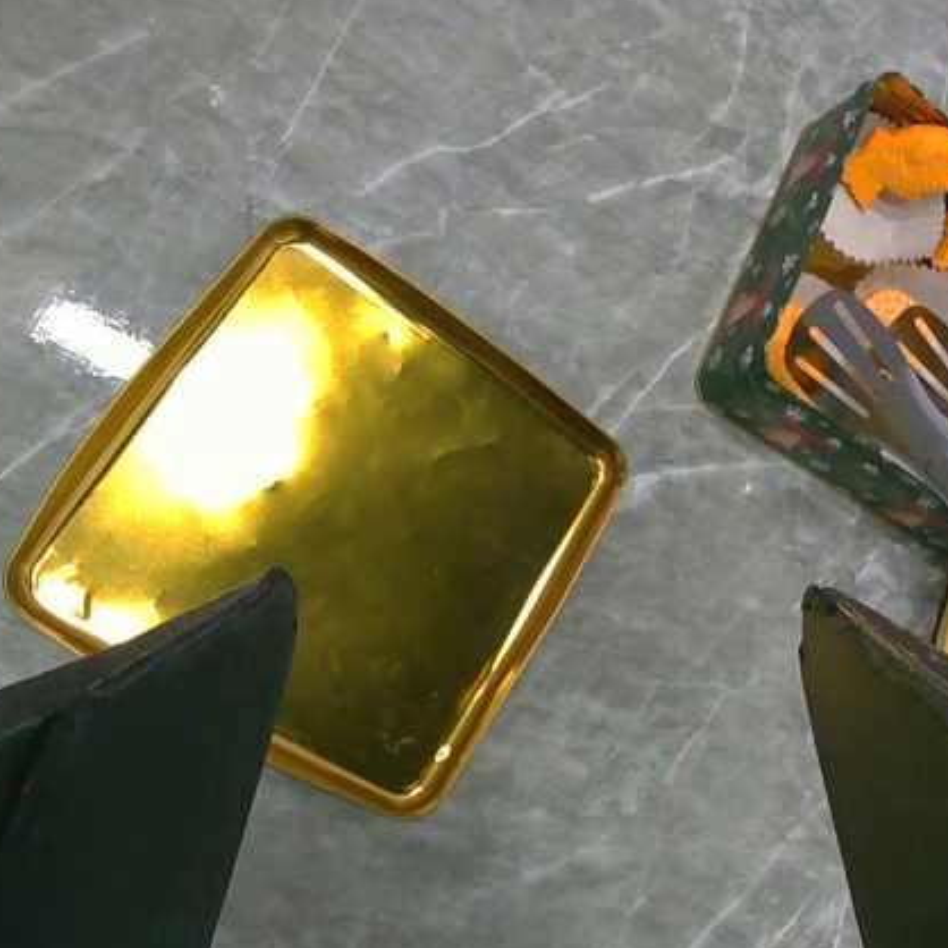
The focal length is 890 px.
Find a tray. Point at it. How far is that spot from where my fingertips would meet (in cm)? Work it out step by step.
Where the fingertips would meet: at (544, 601), depth ≈ 14.9 cm
Tray: at (323, 427), depth ≈ 34.3 cm
Forward = object depth − fingertip depth = 34.3 − 14.9 = 19.4 cm
Right of the fingertips ≈ -9.3 cm
Down from the fingertips ≈ -4.4 cm
Total distance = √(forward² + right² + down²) = √(19.4² + (-9.3)² + (-4.4)²) = 22.0 cm
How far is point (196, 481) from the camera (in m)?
0.324
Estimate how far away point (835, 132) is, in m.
0.408
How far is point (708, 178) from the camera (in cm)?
42.4
